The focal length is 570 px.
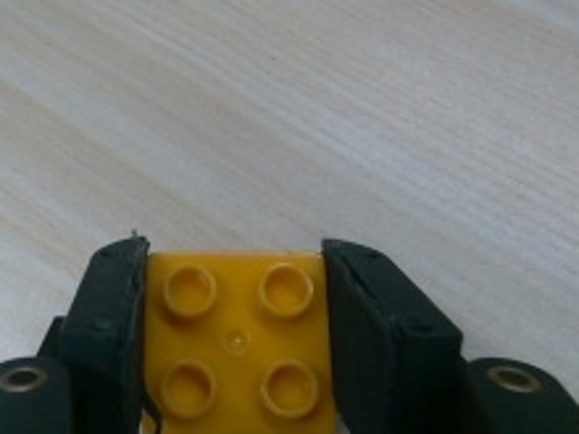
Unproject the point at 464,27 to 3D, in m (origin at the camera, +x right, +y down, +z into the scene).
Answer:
(0.039, -0.044, 0.144)

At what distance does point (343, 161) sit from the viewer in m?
0.132

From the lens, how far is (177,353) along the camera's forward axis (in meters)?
0.087

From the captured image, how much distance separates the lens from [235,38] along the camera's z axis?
0.468ft

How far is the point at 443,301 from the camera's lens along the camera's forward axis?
122 millimetres

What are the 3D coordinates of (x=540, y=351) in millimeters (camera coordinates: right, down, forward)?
(47, 26, 119)

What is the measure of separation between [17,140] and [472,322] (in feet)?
0.361

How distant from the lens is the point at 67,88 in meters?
0.137

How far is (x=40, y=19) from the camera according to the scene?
0.144 meters

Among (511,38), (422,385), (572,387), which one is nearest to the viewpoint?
(422,385)

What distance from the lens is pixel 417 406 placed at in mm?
74

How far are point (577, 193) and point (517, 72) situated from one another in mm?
30

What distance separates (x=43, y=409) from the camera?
0.058 metres

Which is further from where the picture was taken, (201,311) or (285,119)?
(285,119)

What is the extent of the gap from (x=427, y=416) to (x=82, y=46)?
0.389 feet

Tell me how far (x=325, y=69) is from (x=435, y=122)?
0.028m

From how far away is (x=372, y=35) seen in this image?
5.63 inches

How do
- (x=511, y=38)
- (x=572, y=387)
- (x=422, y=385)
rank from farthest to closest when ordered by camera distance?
1. (x=511, y=38)
2. (x=572, y=387)
3. (x=422, y=385)

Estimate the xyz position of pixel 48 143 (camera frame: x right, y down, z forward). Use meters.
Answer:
(-0.058, -0.018, 0.132)

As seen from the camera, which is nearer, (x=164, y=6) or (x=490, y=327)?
(x=490, y=327)

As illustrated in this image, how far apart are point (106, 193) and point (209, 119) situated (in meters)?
0.030

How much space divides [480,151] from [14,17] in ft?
0.394

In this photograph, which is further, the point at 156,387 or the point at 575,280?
the point at 575,280
